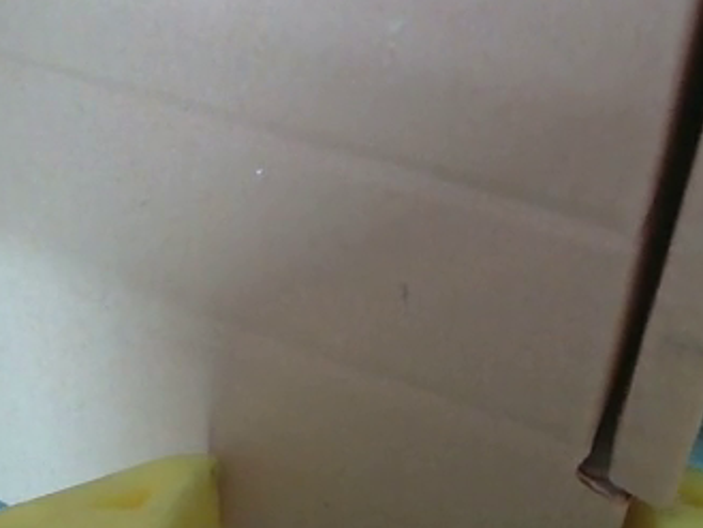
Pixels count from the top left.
Q: Let me know the depth of pixel (x=338, y=441).
a: 16.6 centimetres
b: 61.9 centimetres
c: 32.1 centimetres
d: 8.6 centimetres
A: d
Q: Is pixel (x=584, y=229) more than 14 centimetres from where the picture was taken?
a: No
b: Yes
A: a
Q: depth of pixel (x=513, y=238)
a: 1.9 centimetres
b: 3.6 centimetres
c: 7.0 centimetres
d: 13.5 centimetres
A: c
Q: Give me the direct distance from pixel (x=584, y=229) to pixel (x=88, y=253).
a: 10.8 centimetres
b: 2.7 centimetres
c: 5.4 centimetres
d: 21.5 centimetres
A: c
Q: How far back from the lens is pixel (x=88, y=253)?
a: 3.2 centimetres
b: 9.3 centimetres
c: 5.5 centimetres
d: 1.9 centimetres
A: b
Q: i need the depth for pixel (x=71, y=330)
a: 9.9 centimetres
b: 3.0 centimetres
c: 5.4 centimetres
d: 1.6 centimetres
A: a
